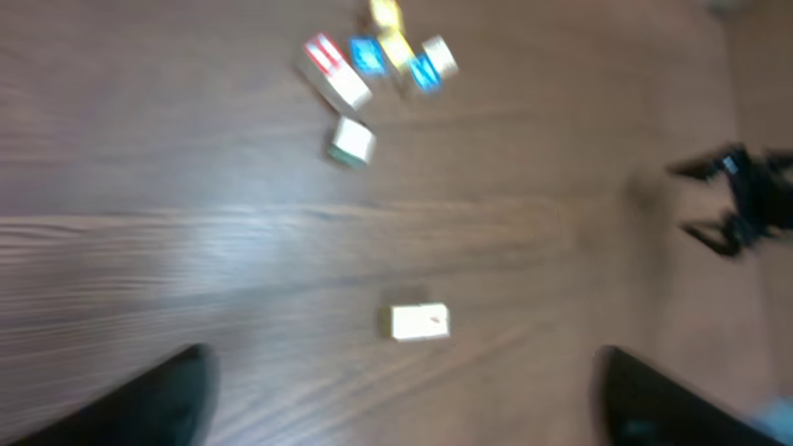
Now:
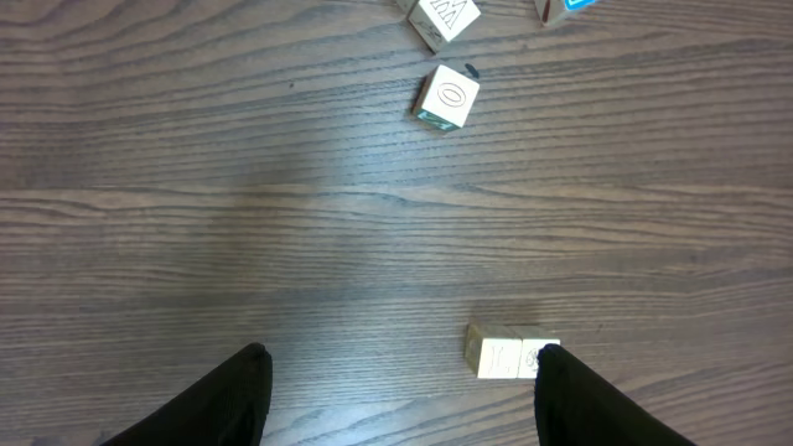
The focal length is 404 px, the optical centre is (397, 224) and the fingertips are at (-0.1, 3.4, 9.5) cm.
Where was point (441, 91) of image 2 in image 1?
[347, 136]
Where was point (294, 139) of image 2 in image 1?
[240, 172]
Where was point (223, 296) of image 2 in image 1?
[185, 298]
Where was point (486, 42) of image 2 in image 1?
[371, 107]
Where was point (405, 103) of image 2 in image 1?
[320, 146]
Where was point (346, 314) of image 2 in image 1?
[289, 305]
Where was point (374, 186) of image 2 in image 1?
[303, 205]
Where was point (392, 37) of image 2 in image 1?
[307, 103]
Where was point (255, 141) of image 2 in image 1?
[210, 174]
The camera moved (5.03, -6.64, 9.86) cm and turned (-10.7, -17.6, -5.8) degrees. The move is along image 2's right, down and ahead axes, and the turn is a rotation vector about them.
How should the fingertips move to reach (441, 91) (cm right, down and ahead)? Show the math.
Match in image 1: (347, 136)
Lens distortion: small
With the camera's turn undone = (347, 136) rotated by (10.7, 17.6, 5.8) degrees = (487, 52)
Shift in x = 487 - 441 = 46 px
Pixels from centre = 487 - 397 = 90 px
Depth = (focal length * move right - pixels from centre * move ahead) / shift = (404 * 5.03 - 90 * 9.86) / 46 = (2032.12 - 887.4) / 46 = 1144.72 / 46 = 24.9 cm
Right of the camera = (x - centre x) * depth / focal length = (441 - 397) * 24.9 / 404 = 2.7 cm
Down from the camera = (y - centre y) * depth / focal length = (91 - 224) * 24.9 / 404 = -8.2 cm
From the fingertips = (right, down, depth) - fingertips = (2.7, -8.2, 24.9) - (-0.1, 3.4, 9.5) = (2.8, -11.6, 15.4) cm
If I closed now, would that point be between the fingertips? no
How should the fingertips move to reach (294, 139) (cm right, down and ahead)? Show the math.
Match in image 1: (240, 172)
Lens distortion: small
With the camera's turn undone = (240, 172) rotated by (10.7, 17.6, 5.8) degrees = (377, 89)
Shift in x = 377 - 294 = 83 px
Pixels from centre = 377 - 397 = -20 px
Depth = (focal length * move right - pixels from centre * move ahead) / shift = (404 * 5.03 - (-20) * 9.86) / 83 = (2032.12 - (-197.2)) / 83 = 2229.32 / 83 = 26.9 cm
Right of the camera = (x - centre x) * depth / focal length = (294 - 397) * 26.9 / 404 = -6.9 cm
Down from the camera = (y - centre y) * depth / focal length = (139 - 224) * 26.9 / 404 = -5.7 cm
From the fingertips = (right, down, depth) - fingertips = (-6.9, -5.7, 26.9) - (-0.1, 3.4, 9.5) = (-6.8, -9.1, 17.4) cm
If I closed now, would that point be between the fingertips? no
